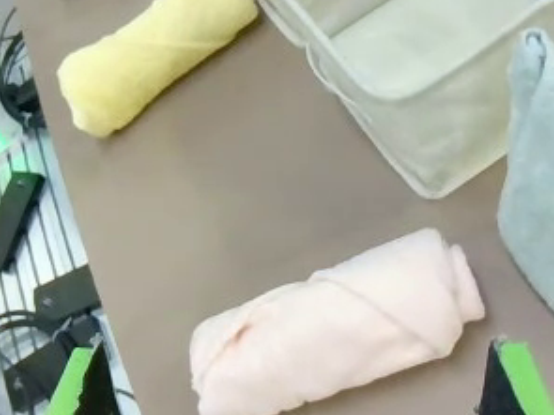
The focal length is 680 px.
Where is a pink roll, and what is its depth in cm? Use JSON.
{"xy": [382, 314], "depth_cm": 44.4}
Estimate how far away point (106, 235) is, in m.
0.664
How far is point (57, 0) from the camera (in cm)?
89.7
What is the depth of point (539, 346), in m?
0.463
